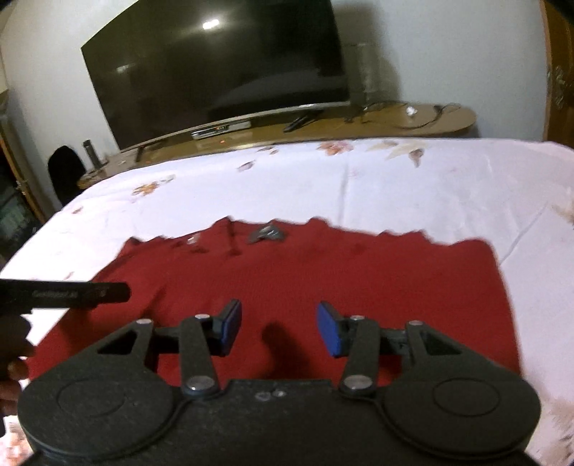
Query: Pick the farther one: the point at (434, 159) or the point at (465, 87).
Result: point at (465, 87)
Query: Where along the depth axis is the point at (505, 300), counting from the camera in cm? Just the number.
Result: 14.4
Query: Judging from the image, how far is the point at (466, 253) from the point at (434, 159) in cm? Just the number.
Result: 26.3
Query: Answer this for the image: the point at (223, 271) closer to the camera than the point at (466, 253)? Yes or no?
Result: no
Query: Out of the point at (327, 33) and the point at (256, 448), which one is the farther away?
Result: point at (327, 33)
